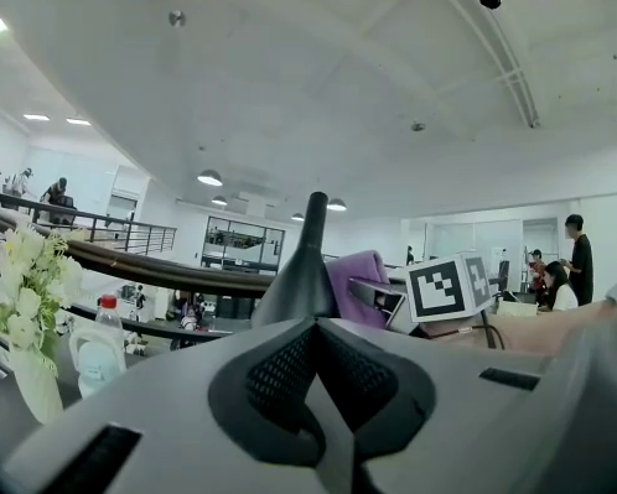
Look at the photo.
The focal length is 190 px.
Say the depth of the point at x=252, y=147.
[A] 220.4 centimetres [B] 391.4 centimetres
[B]
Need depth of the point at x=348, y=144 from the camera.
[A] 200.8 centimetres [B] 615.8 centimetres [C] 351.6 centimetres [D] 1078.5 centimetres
[C]
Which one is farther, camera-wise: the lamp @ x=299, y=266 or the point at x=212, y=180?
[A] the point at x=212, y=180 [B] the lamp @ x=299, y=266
[A]
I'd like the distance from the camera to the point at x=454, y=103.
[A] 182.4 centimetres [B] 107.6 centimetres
[A]
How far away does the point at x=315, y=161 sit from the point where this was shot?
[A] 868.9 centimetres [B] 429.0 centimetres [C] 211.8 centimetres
[B]
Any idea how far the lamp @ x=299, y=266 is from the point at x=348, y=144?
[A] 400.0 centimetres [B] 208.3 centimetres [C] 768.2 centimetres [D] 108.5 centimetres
[A]
